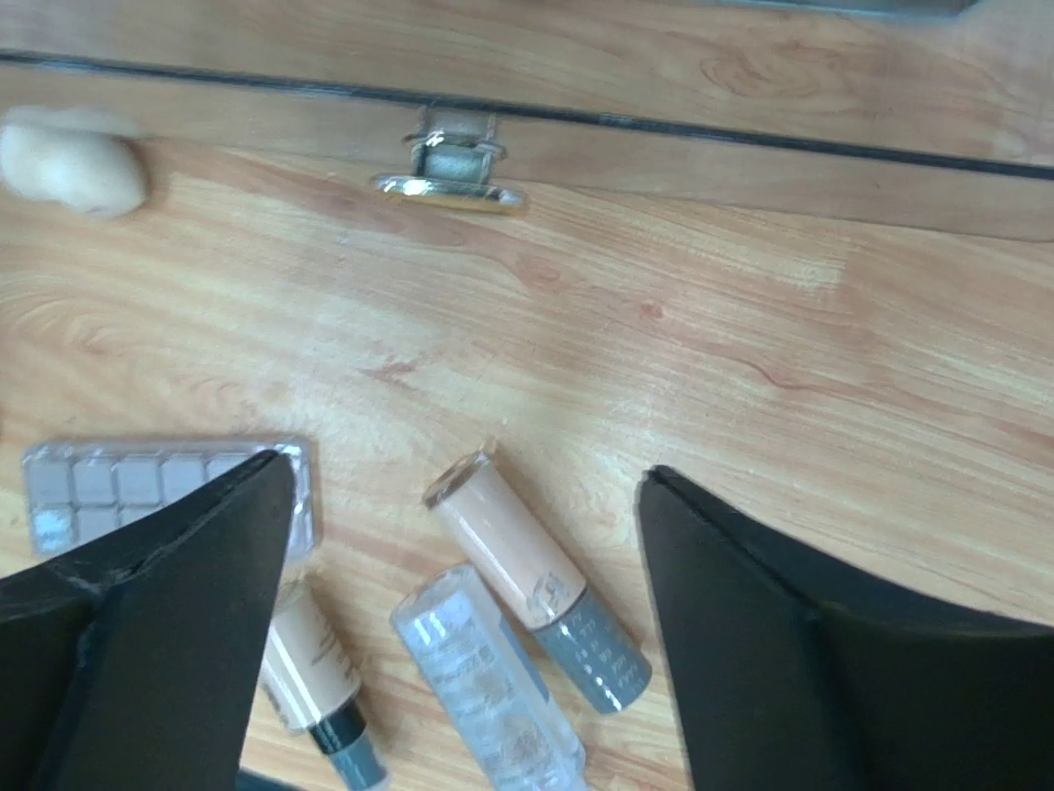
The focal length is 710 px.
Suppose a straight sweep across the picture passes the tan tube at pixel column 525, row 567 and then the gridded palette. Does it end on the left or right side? Left.
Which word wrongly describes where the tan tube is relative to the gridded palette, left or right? Left.
